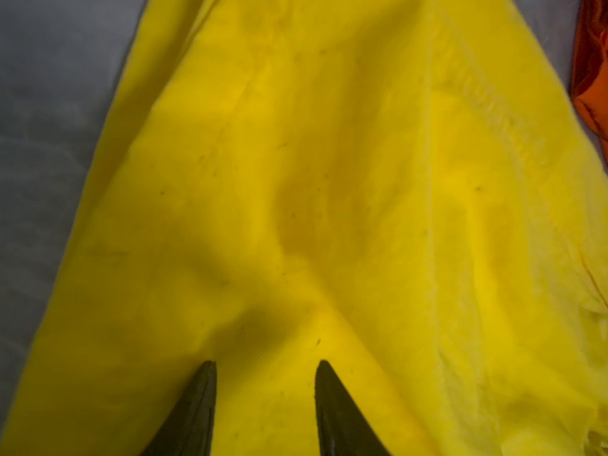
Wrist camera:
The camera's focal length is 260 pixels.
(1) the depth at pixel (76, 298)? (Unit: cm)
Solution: 7.4
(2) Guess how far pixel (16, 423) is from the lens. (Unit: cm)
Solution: 6.6
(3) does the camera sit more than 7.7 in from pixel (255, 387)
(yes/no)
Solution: no
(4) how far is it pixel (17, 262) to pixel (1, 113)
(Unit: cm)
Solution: 4.1
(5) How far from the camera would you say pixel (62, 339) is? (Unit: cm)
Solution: 7.2
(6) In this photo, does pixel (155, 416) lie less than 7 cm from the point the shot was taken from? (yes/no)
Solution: no
